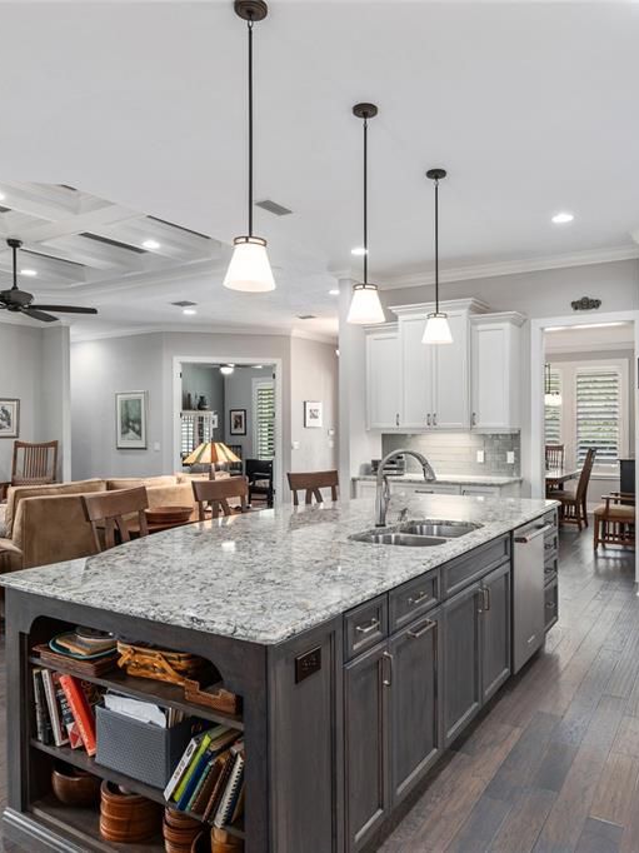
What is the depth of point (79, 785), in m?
2.029
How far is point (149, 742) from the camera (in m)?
1.807
